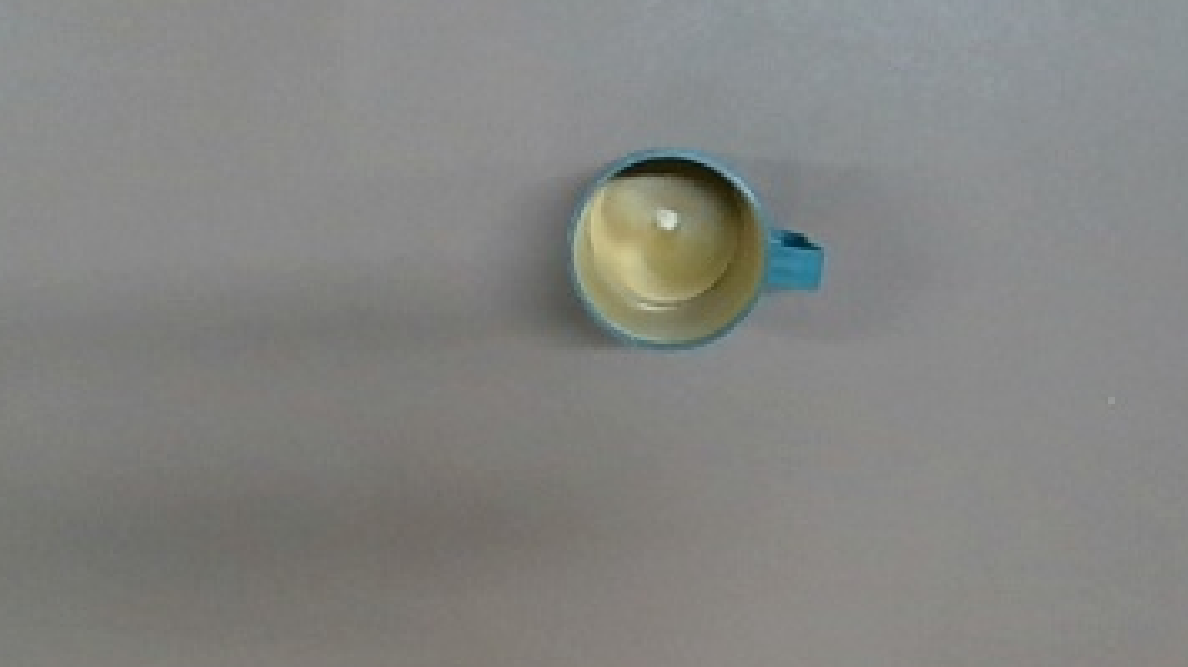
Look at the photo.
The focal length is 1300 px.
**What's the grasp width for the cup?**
The cup has a width of 9.5 cm.

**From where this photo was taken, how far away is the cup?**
The distance from the camera to the cup comes out to 62.2 cm.

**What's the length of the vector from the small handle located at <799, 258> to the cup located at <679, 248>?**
Between the small handle located at <799, 258> and the cup located at <679, 248>, the distance is 6.0 cm.

